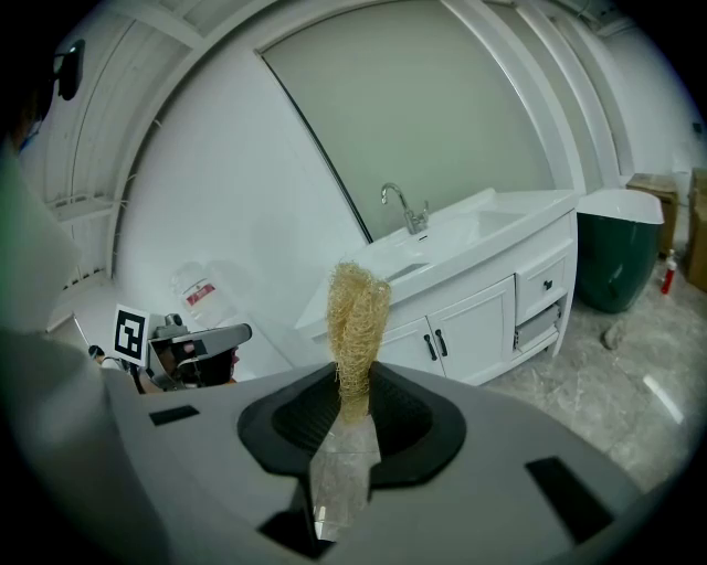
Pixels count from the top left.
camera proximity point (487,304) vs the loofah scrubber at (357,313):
The loofah scrubber at (357,313)
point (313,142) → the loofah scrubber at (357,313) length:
101.6 cm
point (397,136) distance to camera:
78.7 cm
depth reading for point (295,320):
111.8 cm
